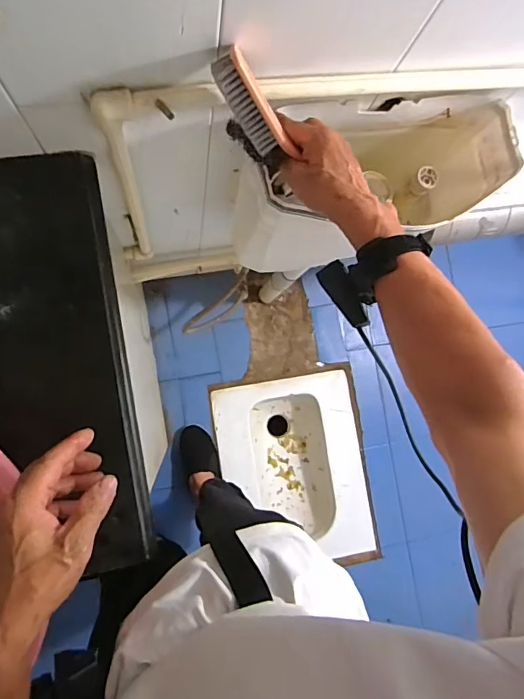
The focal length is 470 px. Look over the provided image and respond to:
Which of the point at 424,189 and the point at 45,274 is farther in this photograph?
the point at 424,189

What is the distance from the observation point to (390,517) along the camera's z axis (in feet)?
4.447

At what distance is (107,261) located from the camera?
58.3cm

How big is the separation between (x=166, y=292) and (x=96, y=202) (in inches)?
29.81

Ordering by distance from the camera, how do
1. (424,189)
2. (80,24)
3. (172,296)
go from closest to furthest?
(80,24) → (424,189) → (172,296)

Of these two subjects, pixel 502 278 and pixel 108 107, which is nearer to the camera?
pixel 108 107

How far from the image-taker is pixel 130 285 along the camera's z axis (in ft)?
3.466

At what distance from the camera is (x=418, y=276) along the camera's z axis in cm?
40.3

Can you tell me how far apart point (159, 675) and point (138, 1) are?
514 millimetres

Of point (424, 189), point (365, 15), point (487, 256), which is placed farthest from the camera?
point (487, 256)

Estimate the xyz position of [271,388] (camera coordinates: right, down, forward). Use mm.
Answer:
(26, 115, 1372)

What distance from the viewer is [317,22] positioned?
0.421m

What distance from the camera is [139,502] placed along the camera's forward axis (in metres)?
0.568

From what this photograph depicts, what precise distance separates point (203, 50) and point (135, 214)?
393 millimetres

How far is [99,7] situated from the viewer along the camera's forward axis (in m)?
0.366

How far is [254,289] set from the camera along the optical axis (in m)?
1.354

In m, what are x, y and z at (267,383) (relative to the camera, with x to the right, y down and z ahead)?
(0.016, 0.098, 1.370)

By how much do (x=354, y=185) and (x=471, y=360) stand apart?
20.8 cm

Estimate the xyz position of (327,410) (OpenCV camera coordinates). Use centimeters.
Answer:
(19.6, 18.3, 140.5)

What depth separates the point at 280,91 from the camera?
483 millimetres

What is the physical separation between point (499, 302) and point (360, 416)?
646 mm

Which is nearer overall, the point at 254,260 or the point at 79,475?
the point at 79,475

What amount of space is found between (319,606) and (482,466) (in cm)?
21.7
